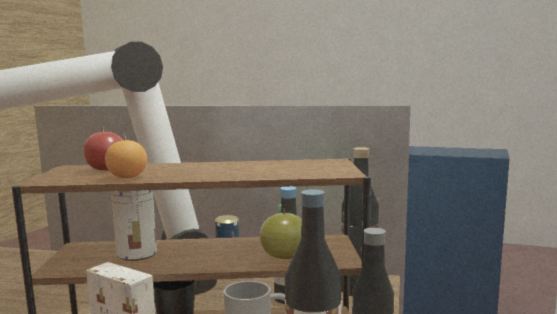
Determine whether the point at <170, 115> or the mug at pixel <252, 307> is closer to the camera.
The mug at pixel <252, 307> is closest.
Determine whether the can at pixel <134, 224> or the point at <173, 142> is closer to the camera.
The can at pixel <134, 224> is closest.
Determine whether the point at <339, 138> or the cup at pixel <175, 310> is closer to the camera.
The cup at pixel <175, 310> is closest.
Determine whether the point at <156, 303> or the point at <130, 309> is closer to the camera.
The point at <130, 309> is closest.
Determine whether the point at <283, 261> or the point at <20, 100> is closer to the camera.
The point at <283, 261> is closest.
